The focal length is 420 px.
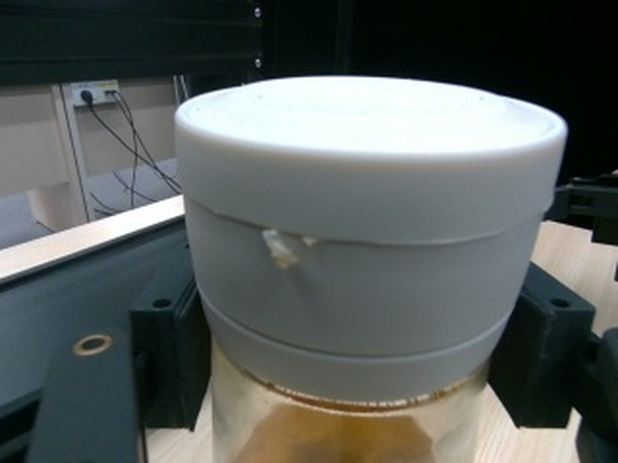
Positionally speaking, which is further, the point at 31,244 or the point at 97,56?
the point at 31,244

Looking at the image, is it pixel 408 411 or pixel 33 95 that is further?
pixel 33 95

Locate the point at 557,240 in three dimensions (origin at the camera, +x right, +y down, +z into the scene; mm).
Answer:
(267, 9, 452)

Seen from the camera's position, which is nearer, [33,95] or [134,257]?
[134,257]

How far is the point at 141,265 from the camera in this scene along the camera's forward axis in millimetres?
374

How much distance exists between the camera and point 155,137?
1747 mm

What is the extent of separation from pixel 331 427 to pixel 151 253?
1.196ft

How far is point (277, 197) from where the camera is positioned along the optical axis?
0.153 feet

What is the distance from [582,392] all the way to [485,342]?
0.021 m

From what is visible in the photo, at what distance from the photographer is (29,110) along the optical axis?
1398mm

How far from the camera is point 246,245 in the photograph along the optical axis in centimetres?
5.1

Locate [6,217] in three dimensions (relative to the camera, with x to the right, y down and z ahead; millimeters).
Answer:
(-1519, -73, 2077)

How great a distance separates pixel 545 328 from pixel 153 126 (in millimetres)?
1846

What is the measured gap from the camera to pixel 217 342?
0.221ft

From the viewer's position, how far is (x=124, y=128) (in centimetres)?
164.2

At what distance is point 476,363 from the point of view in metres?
0.064
